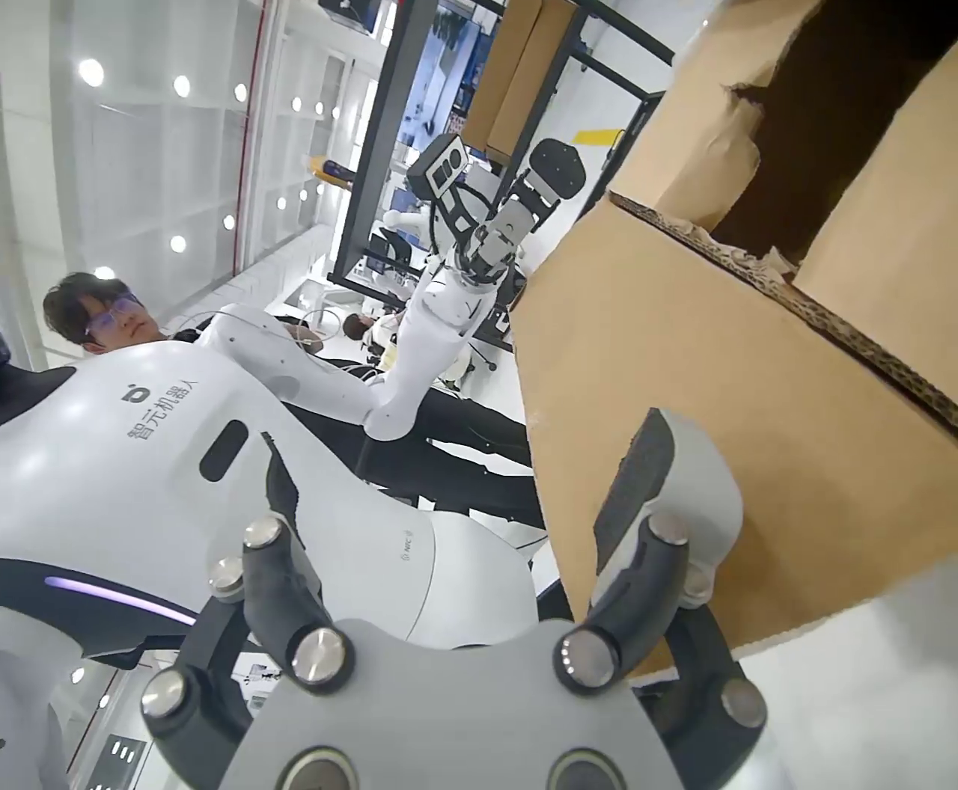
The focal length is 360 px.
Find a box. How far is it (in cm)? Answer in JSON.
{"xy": [530, 31], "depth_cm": 69.6}
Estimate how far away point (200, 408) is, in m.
0.314
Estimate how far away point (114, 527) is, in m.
0.240
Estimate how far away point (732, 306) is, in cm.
14.6
